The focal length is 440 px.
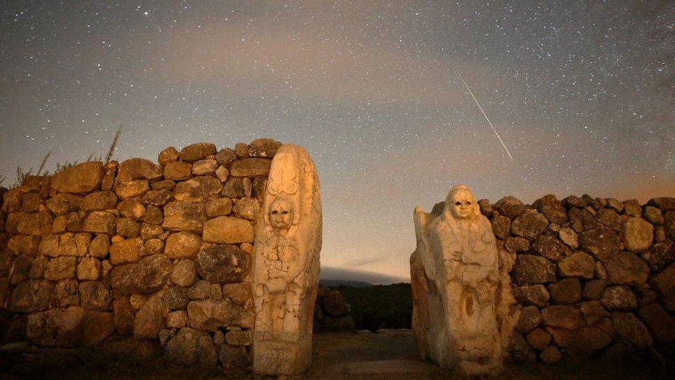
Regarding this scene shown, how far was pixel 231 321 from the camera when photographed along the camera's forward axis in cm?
629

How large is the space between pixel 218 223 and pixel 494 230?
4343 millimetres

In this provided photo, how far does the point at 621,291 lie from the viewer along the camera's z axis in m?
6.65

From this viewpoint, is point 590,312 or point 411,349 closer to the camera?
point 590,312

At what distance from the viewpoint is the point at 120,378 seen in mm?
5449

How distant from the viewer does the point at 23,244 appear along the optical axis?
22.4 ft

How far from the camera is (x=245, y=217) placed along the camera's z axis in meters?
6.67

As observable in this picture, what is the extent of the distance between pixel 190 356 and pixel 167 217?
2088mm

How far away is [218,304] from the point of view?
632 cm

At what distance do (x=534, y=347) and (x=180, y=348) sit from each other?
523 cm

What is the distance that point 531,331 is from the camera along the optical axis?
6.62 metres

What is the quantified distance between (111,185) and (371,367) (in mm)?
4938

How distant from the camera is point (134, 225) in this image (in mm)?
6734

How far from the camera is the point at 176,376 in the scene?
18.7 ft

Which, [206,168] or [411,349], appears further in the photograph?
[411,349]

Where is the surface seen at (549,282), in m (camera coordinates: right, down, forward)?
(3.29, 1.44, 6.75)

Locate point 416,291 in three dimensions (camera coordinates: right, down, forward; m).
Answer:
(1.36, 1.74, 7.46)

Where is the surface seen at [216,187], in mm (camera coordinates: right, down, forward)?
(-1891, -43, 6824)

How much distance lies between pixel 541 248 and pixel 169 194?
5.93 metres

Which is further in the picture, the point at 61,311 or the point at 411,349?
the point at 411,349

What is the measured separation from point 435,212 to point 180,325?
4.59 meters
